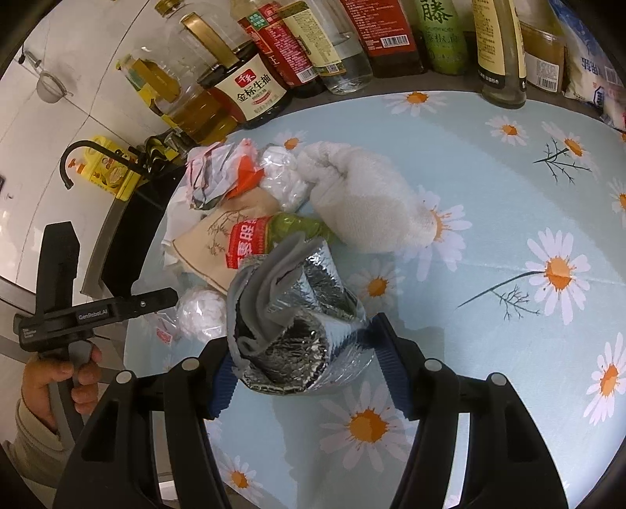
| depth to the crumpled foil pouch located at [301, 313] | 8cm |
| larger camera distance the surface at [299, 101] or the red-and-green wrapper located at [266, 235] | the surface at [299, 101] |
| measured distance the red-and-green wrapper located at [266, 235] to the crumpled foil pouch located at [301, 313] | 9cm |
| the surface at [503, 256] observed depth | 12cm |
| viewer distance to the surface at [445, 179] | 15cm |
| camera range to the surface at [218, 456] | 15cm |
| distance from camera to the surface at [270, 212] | 17cm |
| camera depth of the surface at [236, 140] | 32cm |
